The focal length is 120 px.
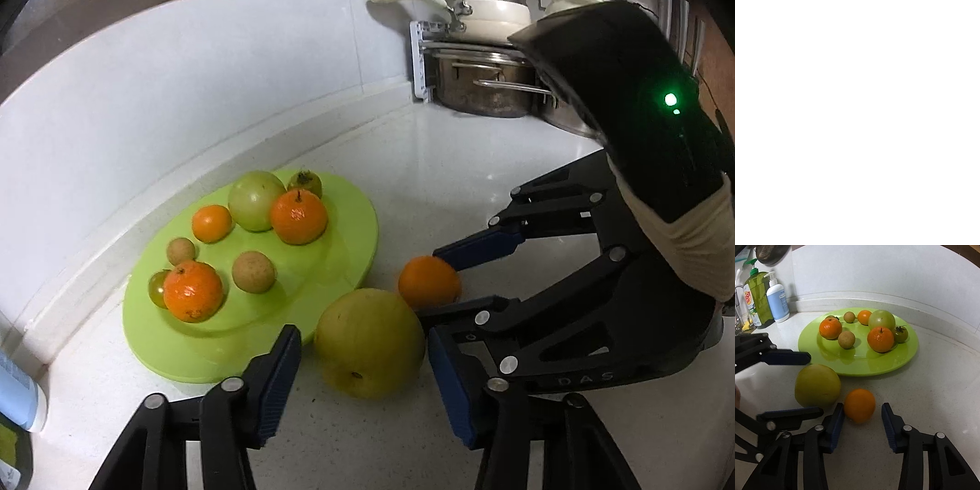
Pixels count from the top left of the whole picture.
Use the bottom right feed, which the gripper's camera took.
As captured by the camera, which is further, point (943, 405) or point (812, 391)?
point (943, 405)

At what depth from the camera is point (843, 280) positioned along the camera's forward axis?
0.808 ft

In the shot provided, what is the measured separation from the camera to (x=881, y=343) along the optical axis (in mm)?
158

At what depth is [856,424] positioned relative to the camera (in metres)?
0.11

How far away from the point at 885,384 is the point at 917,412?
5.6cm

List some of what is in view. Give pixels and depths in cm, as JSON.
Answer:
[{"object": "green plate", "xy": [910, 356], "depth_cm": 15.3}, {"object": "loose orange", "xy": [859, 405], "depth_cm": 9.7}, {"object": "table", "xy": [946, 396], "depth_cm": 13.0}]

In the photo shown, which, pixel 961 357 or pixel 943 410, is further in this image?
pixel 961 357

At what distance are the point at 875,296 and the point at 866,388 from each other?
0.24 metres

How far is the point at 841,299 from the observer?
278mm

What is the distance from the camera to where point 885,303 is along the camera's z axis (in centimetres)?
25.1

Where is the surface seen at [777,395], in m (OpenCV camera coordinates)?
(-0.116, 0.037, 0.136)

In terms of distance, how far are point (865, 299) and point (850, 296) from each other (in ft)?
0.16

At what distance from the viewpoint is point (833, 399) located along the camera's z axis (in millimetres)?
106

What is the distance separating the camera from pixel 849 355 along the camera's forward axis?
17.6cm

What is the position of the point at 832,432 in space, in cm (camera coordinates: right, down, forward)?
(-1.8, 4.5, 7.0)

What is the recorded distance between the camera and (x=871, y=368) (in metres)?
0.14

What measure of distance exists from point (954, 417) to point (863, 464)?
133 millimetres

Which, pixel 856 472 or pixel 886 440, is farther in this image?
pixel 886 440
